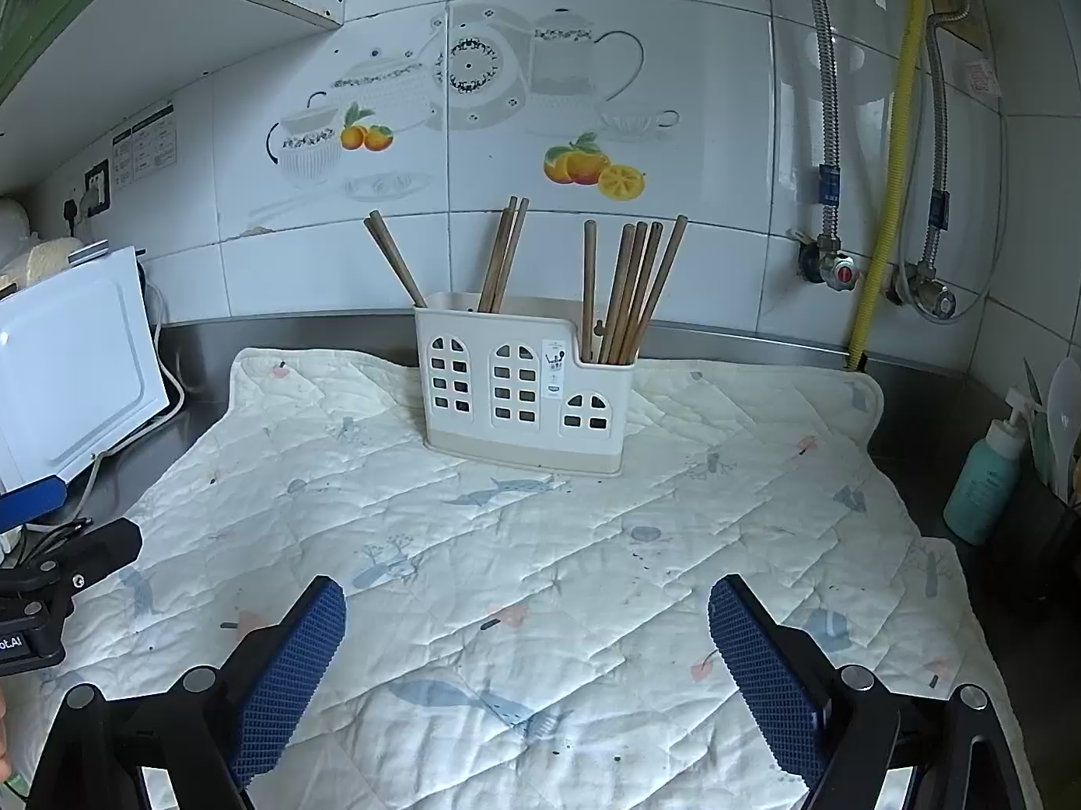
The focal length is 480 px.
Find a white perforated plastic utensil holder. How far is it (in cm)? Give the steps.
Position in the image: (509, 392)
Edge pixels: (422, 371), (630, 392)
Apparent span = √((630 − 422)² + (392 − 371)²) = 209 px
Actual span ≈ 18.5 cm
Distance from the camera = focal length × actual span ÷ apparent span = 480 × 18.5 ÷ 209 = 42.5 cm
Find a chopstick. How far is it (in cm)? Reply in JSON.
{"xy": [406, 277], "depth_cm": 38.5}
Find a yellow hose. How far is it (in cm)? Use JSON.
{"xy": [890, 210], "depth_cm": 32.8}
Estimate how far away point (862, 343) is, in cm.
41.7
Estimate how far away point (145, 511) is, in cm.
35.9
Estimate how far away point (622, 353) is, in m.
0.369
